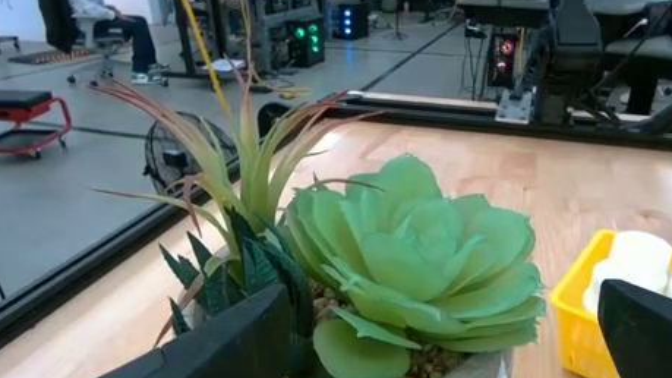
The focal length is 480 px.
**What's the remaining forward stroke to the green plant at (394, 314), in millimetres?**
24mm.

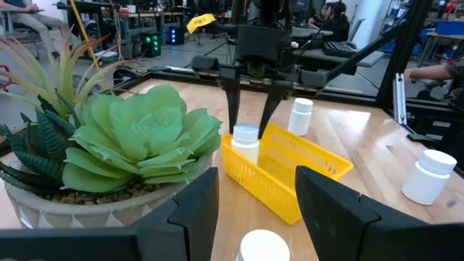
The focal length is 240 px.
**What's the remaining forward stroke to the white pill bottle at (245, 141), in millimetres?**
193mm.

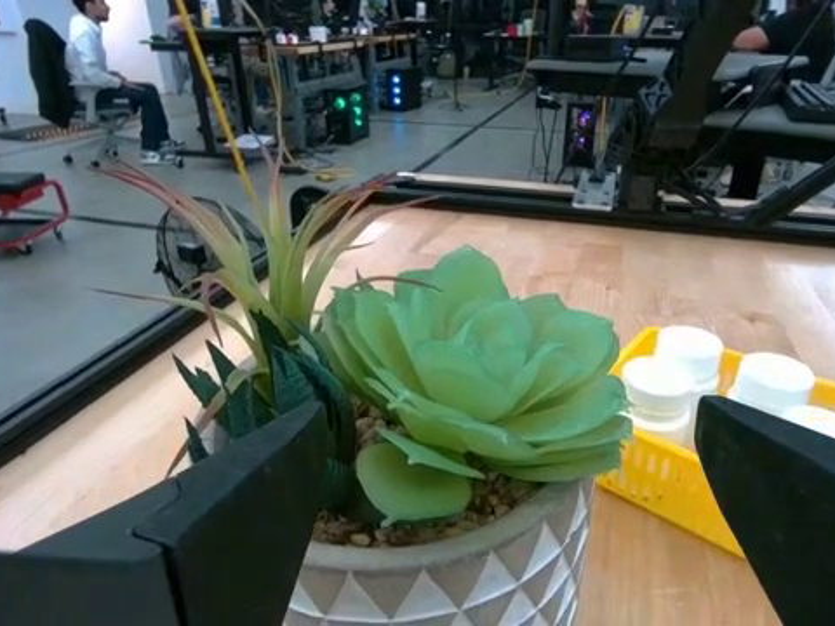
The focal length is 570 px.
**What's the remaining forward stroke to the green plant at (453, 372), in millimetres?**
38mm.

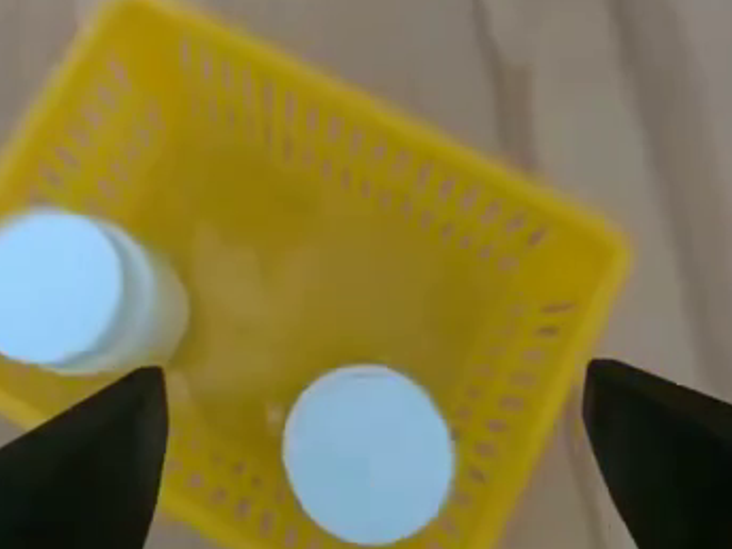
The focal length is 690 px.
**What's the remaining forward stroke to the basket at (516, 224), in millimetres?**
81mm.

